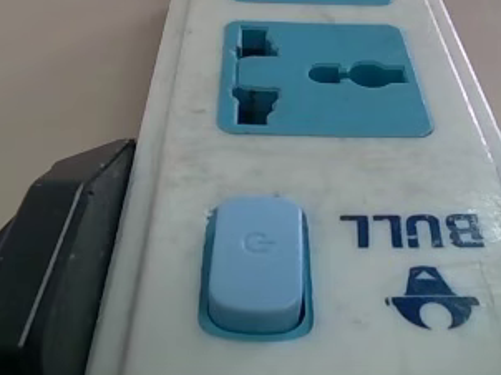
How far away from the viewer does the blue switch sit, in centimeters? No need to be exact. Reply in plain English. Approximately 7 centimeters.
